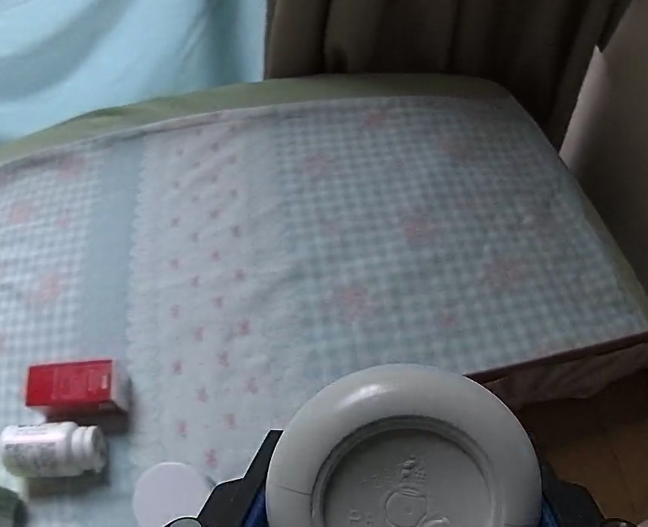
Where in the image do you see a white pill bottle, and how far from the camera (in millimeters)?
(50,449), 334 millimeters

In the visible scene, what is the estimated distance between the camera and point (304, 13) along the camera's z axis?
66.2 centimetres

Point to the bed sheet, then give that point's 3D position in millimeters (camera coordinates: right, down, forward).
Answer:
(327, 240), at (3, -25, 506)

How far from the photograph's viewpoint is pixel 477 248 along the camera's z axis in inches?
19.58

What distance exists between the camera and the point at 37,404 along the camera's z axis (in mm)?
363

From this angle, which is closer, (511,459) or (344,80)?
(511,459)

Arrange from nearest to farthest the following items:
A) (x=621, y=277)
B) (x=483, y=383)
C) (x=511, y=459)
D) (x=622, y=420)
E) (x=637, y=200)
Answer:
(x=511, y=459)
(x=483, y=383)
(x=622, y=420)
(x=621, y=277)
(x=637, y=200)

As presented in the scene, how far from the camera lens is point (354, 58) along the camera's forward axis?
728 mm

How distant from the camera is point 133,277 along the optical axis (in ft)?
1.590

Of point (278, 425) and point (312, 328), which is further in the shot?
point (312, 328)

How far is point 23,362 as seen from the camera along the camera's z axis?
424 millimetres

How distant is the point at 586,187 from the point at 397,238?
1.714 ft

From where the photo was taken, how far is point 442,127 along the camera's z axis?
24.47 inches

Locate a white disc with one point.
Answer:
[170, 504]

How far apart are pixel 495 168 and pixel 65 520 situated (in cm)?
63.8

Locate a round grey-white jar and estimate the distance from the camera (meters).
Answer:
(402,496), 0.087 meters

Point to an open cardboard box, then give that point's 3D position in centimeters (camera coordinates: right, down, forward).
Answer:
(619, 443), at (27.9, 16.7, 35.1)

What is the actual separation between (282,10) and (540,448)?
0.689 m

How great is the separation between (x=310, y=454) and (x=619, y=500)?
0.396 metres

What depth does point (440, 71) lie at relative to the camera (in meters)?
0.778

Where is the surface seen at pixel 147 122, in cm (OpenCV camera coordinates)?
(-26.4, -21.0, 63.0)

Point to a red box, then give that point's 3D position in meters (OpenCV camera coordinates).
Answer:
[76, 383], at (-0.232, 0.099, 0.375)

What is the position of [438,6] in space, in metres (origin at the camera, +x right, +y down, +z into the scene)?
(0.169, -0.434, 0.672)
